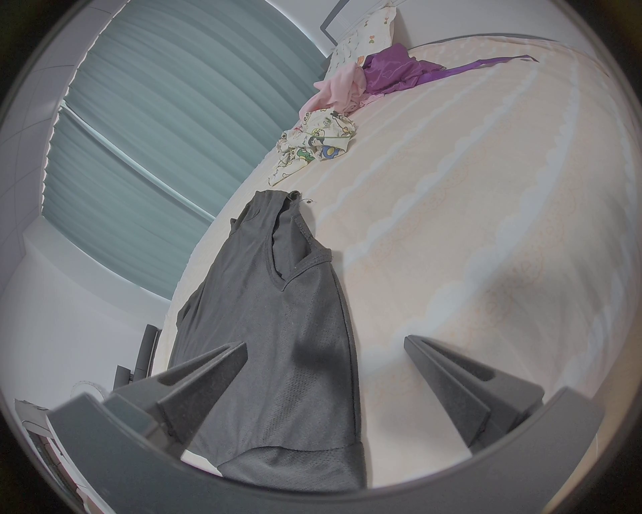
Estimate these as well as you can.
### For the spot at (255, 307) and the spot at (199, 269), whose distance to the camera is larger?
spot at (199, 269)

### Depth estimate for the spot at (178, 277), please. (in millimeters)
1842

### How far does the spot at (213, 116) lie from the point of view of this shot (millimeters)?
1025

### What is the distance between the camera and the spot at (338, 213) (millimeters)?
181

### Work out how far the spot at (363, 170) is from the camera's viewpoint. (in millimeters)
190

